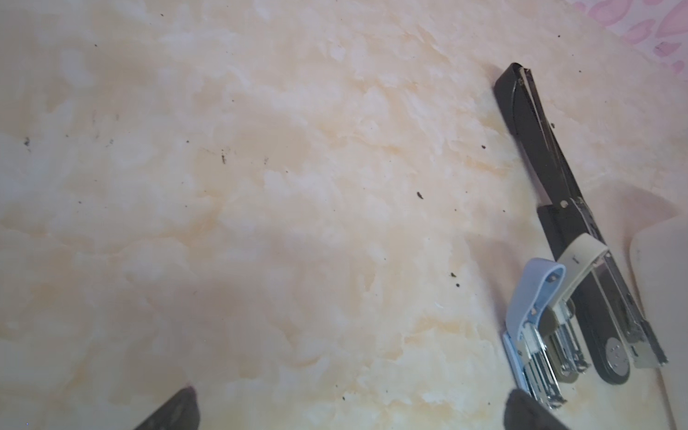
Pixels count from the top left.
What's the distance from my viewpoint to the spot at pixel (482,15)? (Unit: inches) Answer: About 15.0in
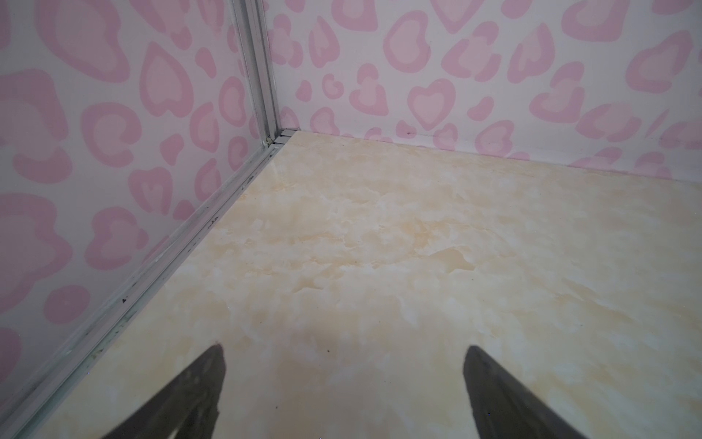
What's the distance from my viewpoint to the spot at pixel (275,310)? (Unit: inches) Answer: About 8.4in
